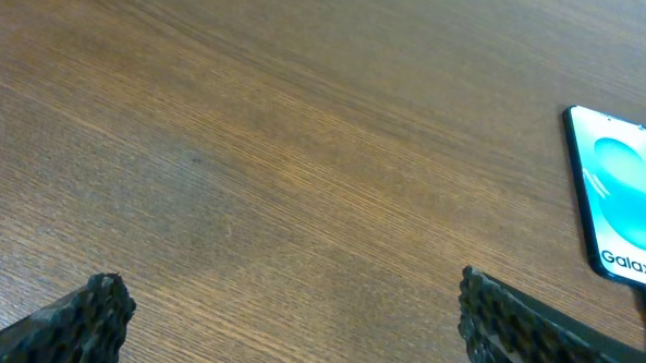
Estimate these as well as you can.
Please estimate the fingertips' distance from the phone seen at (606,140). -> about 33.0 centimeters
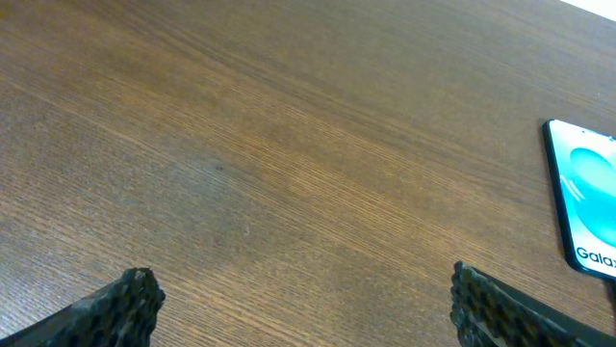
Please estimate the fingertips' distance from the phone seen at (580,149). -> about 33.0 centimeters
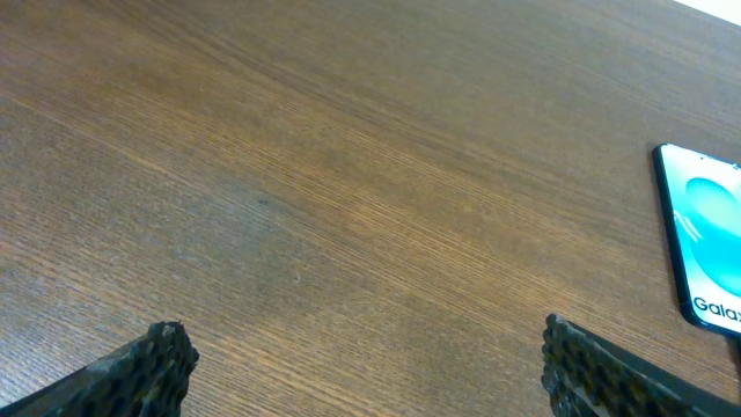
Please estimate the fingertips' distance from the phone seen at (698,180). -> about 33.0 centimeters
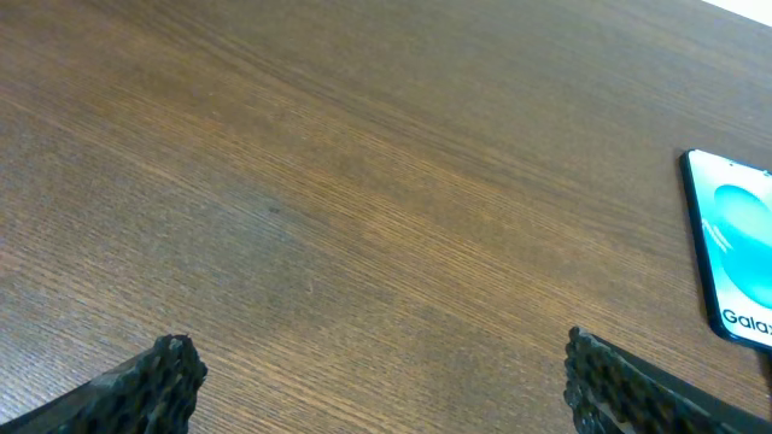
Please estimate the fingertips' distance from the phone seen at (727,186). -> about 33.2 centimeters
